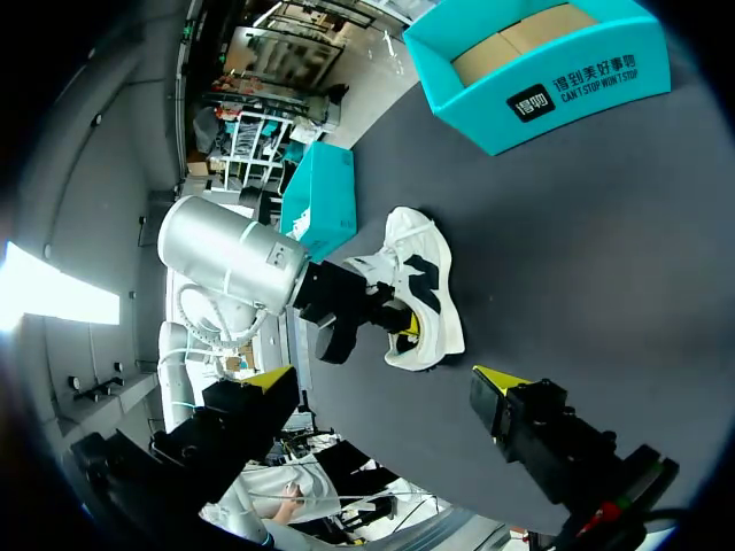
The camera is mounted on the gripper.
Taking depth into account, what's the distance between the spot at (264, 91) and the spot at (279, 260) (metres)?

3.693 m

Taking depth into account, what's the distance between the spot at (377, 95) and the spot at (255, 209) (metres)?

2.874 m

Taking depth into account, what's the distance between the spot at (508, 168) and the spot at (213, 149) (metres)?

4.242 m

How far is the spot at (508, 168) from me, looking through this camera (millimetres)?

301 mm

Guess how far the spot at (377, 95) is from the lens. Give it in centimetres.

204.5 cm

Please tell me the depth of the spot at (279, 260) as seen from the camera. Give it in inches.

9.5 in

